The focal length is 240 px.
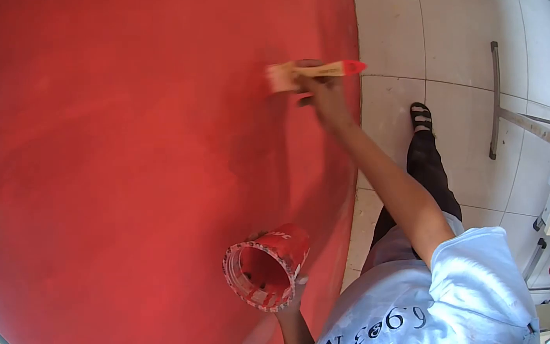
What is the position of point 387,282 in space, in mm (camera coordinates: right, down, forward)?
(167, 163, 301)

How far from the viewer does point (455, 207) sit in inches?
18.08

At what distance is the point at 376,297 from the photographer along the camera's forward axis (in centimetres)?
28.2

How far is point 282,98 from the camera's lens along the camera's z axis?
1.435 feet

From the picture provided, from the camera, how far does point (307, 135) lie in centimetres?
56.2

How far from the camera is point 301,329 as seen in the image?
13.11 inches

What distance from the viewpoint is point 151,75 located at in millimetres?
221

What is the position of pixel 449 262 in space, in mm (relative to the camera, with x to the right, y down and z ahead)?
(196, 102, 203)

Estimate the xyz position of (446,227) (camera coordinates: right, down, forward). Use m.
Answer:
(0.252, 0.081, 0.280)

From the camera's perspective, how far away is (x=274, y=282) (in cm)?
29.5

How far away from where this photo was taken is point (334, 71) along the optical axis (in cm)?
34.1

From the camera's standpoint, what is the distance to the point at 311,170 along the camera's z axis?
0.62 m
